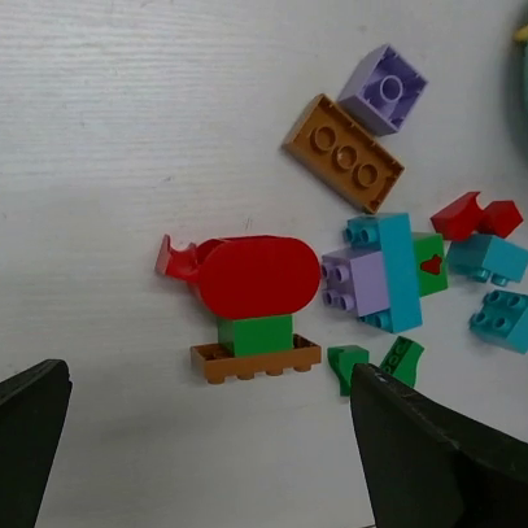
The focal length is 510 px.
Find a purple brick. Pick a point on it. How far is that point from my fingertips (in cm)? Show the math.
Where the fingertips would meet: pixel (206, 373), depth ≈ 14.9 cm
Purple brick: pixel (383, 90), depth ≈ 27.3 cm
Ahead = object depth - fingertip depth = 27.3 - 14.9 = 12.4 cm
Right of the fingertips ≈ 9.1 cm
Down from the fingertips ≈ -13.9 cm
Total distance = sqrt(ahead^2 + right^2 + down^2) = sqrt(12.4^2 + 9.1^2 + (-13.9)^2) = 20.7 cm
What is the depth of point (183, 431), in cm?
28.9
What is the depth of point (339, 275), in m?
0.275
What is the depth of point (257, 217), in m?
0.278
